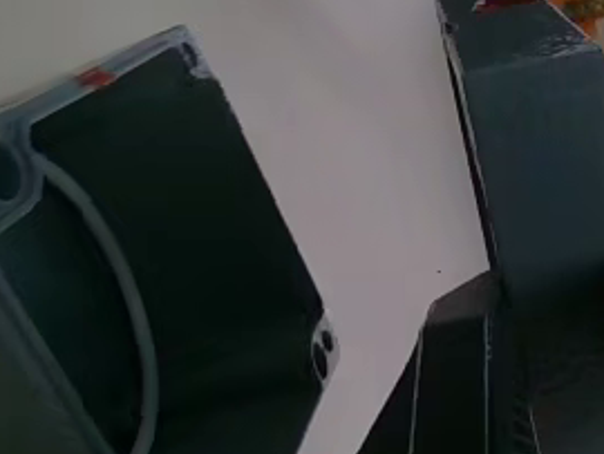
The spot at pixel (x=106, y=278): more than 10 cm from the lens or not? Yes.
So how far away from us is the spot at pixel (x=602, y=204) in this picture (cm)? 8.7 cm.
depth of the spot at pixel (x=515, y=128)
Measure in cm. 8.6 cm.
For this image, is the camera closer to the spot at pixel (x=314, y=314) or not, when compared with the spot at pixel (x=535, y=180)? No.
